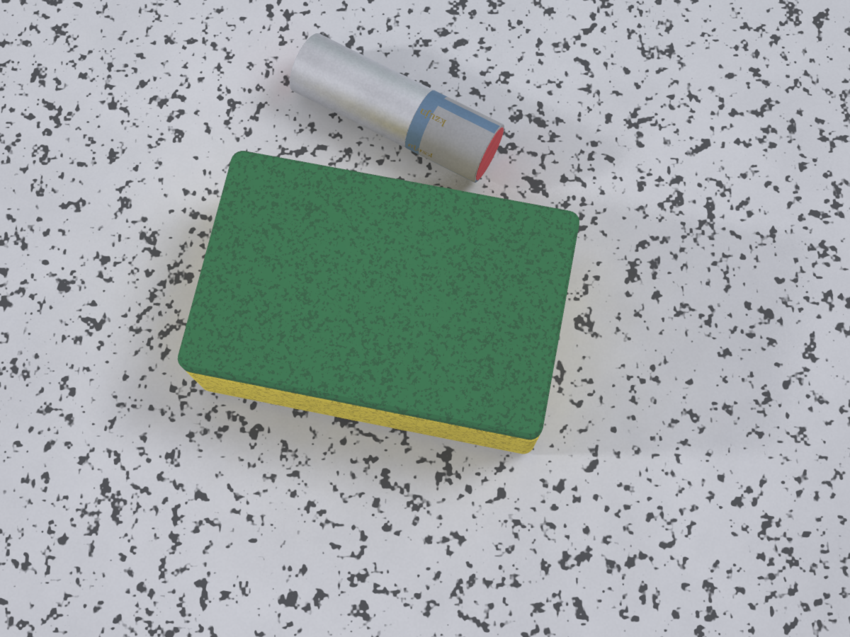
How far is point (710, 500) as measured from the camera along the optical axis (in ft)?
1.11

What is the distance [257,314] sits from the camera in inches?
12.59

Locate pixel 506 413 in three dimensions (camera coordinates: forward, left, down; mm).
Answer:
(311, -23, 27)

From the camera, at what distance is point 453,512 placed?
13.30 inches

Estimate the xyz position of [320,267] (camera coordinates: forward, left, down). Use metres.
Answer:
(0.323, 0.031, -0.015)

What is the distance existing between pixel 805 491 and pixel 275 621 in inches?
6.55

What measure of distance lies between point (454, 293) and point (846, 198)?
14.1 cm

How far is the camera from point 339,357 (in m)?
0.32

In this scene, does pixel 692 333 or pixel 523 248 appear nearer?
pixel 523 248

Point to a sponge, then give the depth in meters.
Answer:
(382, 301), 0.320 meters

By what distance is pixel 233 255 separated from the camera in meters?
0.33

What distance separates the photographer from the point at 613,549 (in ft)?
1.10

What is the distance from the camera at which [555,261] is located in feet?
1.06

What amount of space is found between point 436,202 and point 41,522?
157 mm

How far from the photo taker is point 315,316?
12.57 inches

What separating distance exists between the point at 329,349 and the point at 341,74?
96mm

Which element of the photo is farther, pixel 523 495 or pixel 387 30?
pixel 387 30
